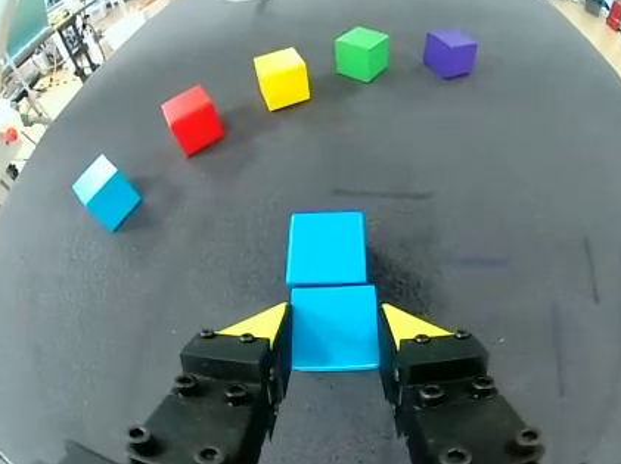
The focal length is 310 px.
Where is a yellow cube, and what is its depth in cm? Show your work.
Location: (282, 69)
Edges: (260, 85), (306, 72)
Size in the image = sqrt((306 - 260)^2 + (85 - 72)^2) = 48 px
Physical size ≈ 3.1 cm
Depth = focal length * physical size / size in the image = 310 * 3.1 / 48 = 20.0 cm
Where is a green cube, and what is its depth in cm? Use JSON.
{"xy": [360, 47], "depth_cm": 20.5}
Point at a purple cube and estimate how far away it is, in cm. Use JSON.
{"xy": [449, 50], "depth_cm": 21.0}
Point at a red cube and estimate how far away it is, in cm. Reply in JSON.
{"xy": [191, 114], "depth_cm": 16.9}
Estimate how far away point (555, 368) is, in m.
0.106
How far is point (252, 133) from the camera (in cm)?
19.8
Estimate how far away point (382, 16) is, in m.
0.300
